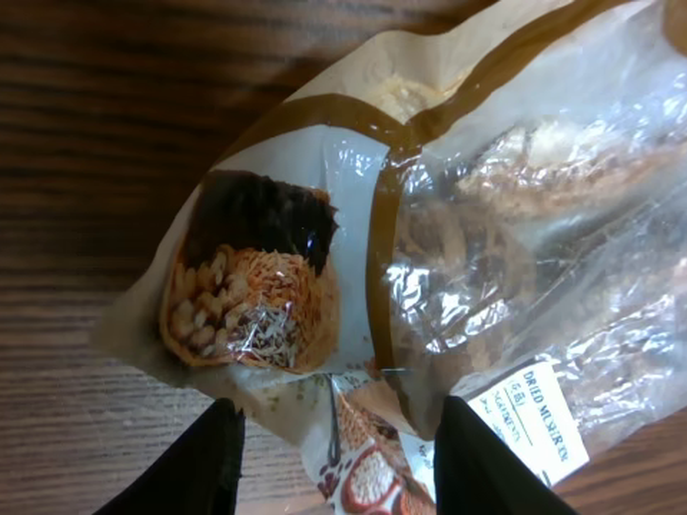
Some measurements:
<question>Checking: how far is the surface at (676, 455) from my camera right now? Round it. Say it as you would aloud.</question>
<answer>eighteen centimetres</answer>
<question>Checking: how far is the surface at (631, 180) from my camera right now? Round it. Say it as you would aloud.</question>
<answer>eleven centimetres</answer>
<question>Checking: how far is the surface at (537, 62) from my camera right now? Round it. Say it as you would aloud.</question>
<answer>nine centimetres</answer>
